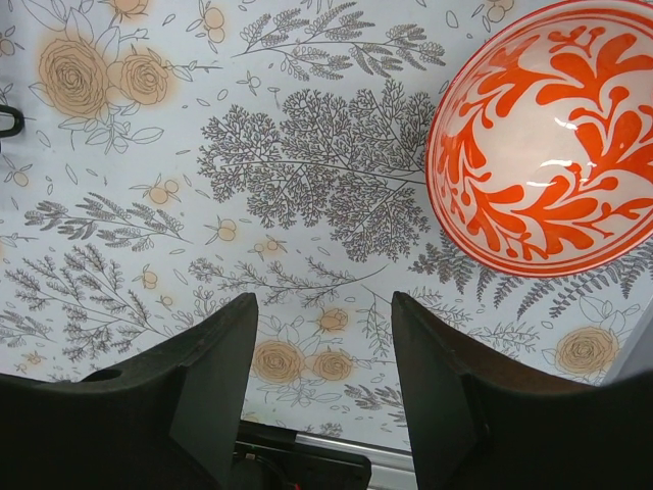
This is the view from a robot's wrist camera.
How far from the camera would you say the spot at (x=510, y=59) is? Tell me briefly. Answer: Roughly 176 mm.
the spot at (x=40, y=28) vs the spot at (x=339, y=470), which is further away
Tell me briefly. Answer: the spot at (x=339, y=470)
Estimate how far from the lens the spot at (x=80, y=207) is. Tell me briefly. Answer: It's about 256 mm away.
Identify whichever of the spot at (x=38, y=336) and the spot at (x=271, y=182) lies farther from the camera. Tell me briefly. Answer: The spot at (x=38, y=336), it's more distant.
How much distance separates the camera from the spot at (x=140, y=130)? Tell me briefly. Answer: I'd say 234 mm.
